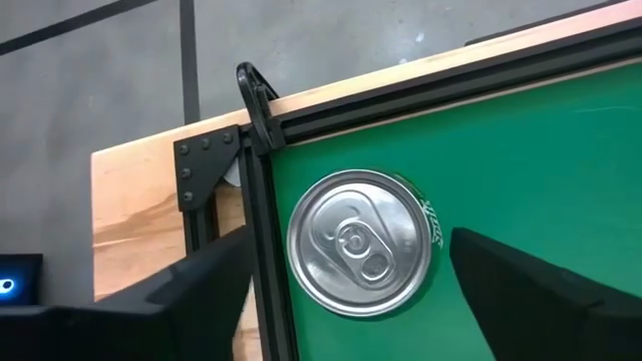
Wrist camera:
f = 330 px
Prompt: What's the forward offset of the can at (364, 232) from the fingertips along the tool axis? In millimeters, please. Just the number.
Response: 8

